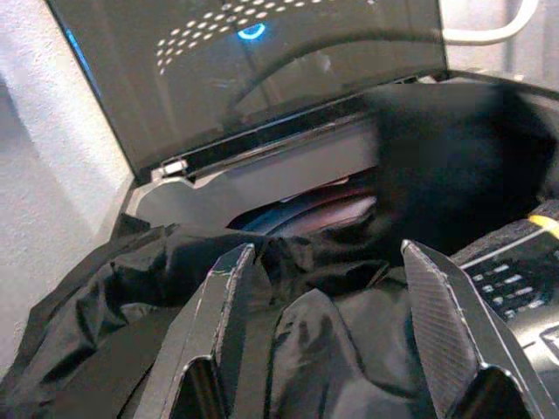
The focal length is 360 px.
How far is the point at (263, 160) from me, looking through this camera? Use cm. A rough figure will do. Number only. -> 47
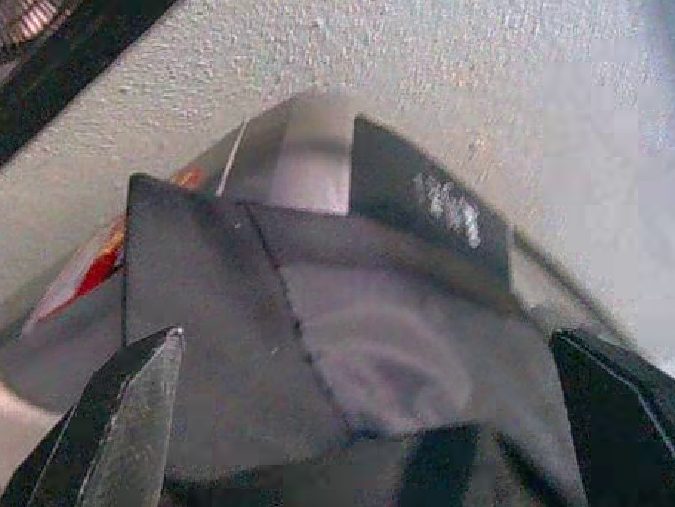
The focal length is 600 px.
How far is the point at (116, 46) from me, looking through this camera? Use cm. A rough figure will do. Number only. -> 38
